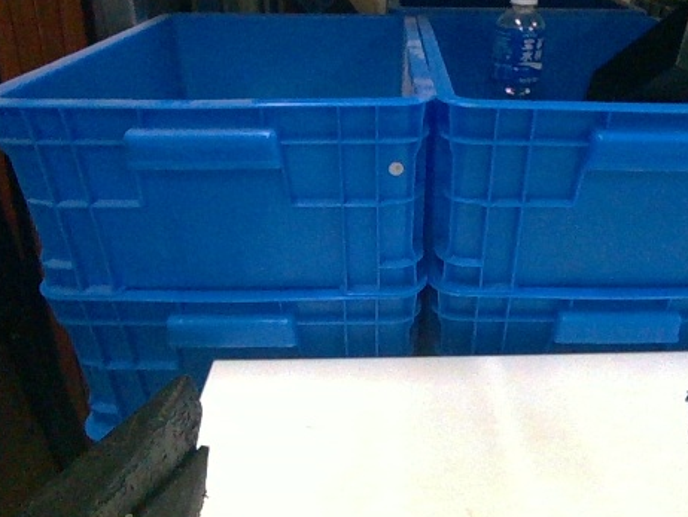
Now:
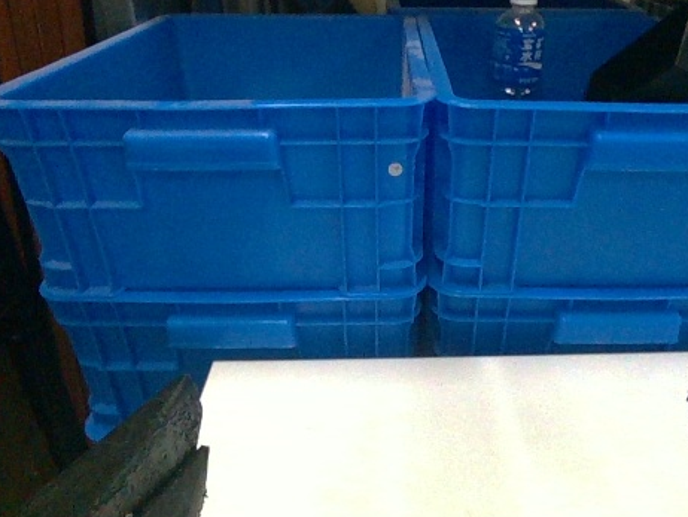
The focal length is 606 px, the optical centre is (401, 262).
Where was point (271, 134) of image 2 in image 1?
[272, 134]
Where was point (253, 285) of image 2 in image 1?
[254, 284]
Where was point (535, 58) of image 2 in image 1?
[535, 58]
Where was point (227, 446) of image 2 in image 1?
[227, 444]
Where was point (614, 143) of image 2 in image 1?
[615, 143]
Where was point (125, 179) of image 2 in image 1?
[126, 178]
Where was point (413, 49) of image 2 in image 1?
[413, 49]
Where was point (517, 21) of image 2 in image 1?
[518, 21]
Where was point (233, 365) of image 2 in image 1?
[233, 364]
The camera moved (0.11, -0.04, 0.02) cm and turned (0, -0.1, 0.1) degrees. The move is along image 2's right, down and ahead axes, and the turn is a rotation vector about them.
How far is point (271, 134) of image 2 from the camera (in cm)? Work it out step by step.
Match in image 1: (272, 134)
Lens distortion: small
Without the rotation = (272, 134) rotated by (0, 0.1, -0.1) degrees = (273, 134)
Parallax in x = 273 - 271 = 2 px, too small to triangulate
Depth by eye ~ 39.4 cm
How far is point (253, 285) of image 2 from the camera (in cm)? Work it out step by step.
Match in image 1: (254, 284)
Lens distortion: small
Without the rotation = (254, 284) rotated by (0, 0.1, -0.1) degrees = (255, 284)
Parallax in x = 255 - 253 = 2 px, too small to triangulate
Depth by eye ~ 47.1 cm
